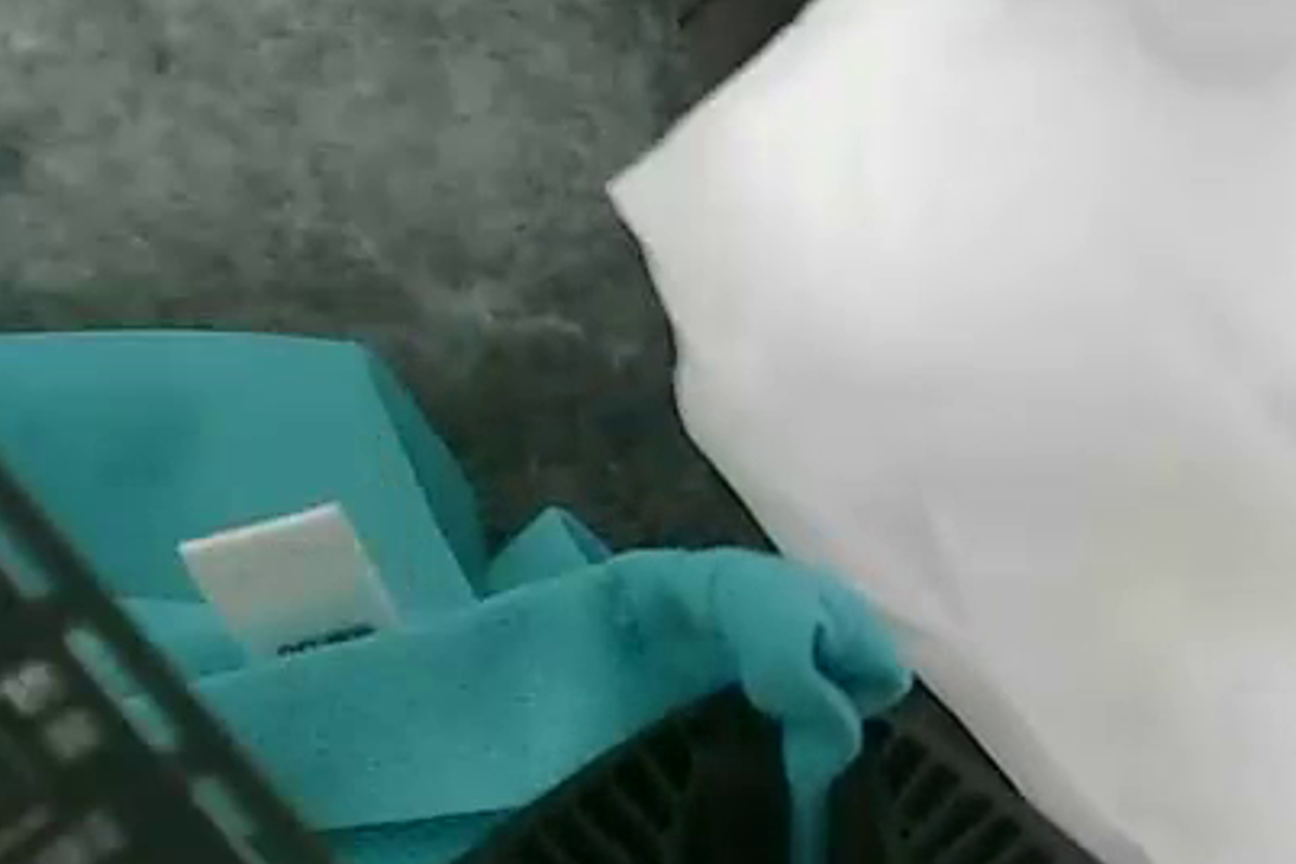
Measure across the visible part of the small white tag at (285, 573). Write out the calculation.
Physical size ≈ 1.2 cm
Endpoints: (272, 522), (304, 646)
Size in the image = √((304 - 272)² + (646 - 522)²) = 128 px
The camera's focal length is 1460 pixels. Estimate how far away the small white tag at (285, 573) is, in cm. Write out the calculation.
Depth = focal length · physical size / size in the image = 1460 · 1.2 / 128 = 13.7 cm
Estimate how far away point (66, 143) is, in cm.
19.3
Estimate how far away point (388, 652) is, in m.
0.140
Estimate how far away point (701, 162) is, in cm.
17.1
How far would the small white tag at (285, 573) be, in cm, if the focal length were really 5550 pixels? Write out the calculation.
Depth = focal length · physical size / size in the image = 5550 · 1.2 / 128 = 52.0 cm
